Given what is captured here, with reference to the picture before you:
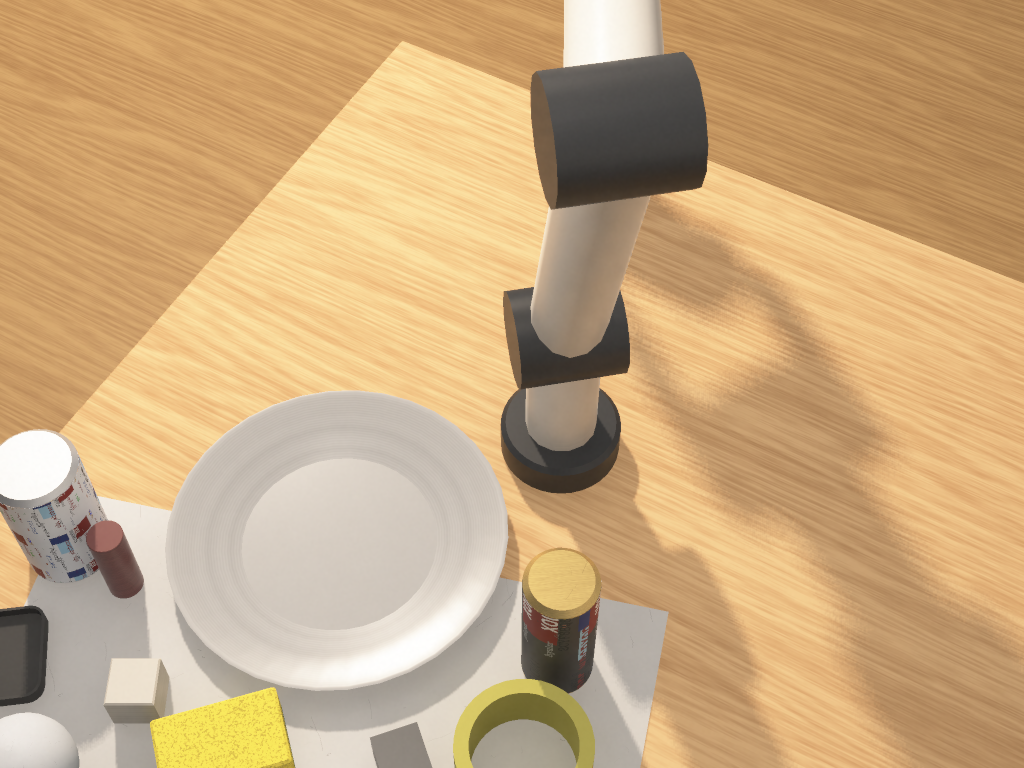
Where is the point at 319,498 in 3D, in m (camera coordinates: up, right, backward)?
(-0.091, -0.153, -1.165)

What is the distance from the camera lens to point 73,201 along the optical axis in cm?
223.0

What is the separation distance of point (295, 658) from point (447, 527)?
157 mm

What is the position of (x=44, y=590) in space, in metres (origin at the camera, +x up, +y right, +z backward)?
(-0.158, -0.357, -1.123)

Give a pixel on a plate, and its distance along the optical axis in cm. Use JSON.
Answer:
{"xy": [336, 540], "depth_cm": 114.3}

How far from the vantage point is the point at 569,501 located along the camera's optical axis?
3.837 ft

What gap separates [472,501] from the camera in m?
1.152

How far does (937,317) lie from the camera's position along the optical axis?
1.275m

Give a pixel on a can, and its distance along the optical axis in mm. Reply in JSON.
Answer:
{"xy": [49, 504], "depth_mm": 1034}

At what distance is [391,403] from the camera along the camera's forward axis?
1.199 metres

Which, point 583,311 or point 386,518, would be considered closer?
point 583,311

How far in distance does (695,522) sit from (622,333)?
0.646 ft

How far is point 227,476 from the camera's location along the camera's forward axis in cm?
116.6

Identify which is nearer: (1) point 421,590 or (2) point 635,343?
(1) point 421,590

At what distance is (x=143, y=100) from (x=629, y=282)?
1316 millimetres

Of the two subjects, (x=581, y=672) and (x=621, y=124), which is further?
(x=581, y=672)

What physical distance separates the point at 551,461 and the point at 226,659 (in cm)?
28.8

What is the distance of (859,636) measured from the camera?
110.2 centimetres

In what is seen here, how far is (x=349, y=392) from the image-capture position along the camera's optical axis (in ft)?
3.949
